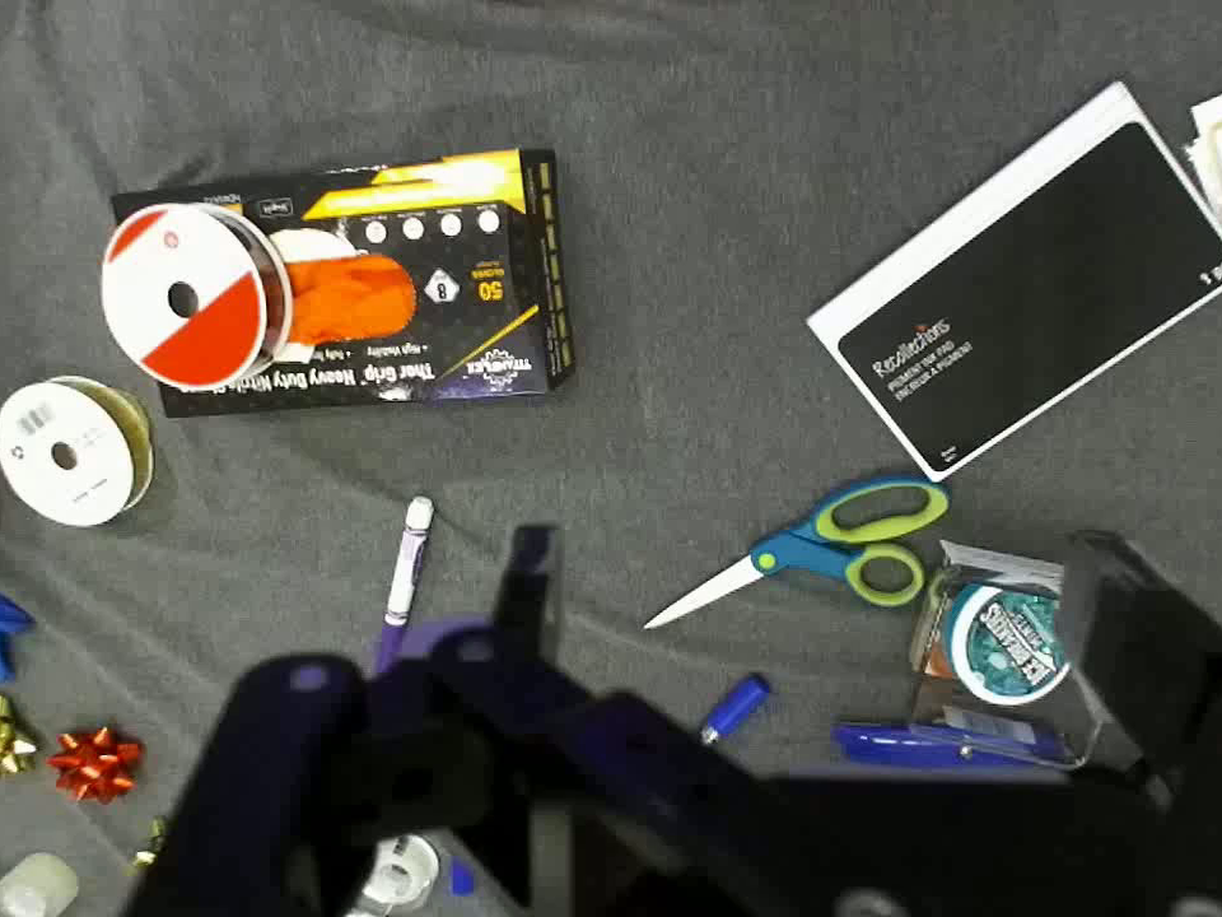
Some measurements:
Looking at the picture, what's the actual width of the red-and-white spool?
~103 millimeters
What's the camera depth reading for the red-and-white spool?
~505 millimeters
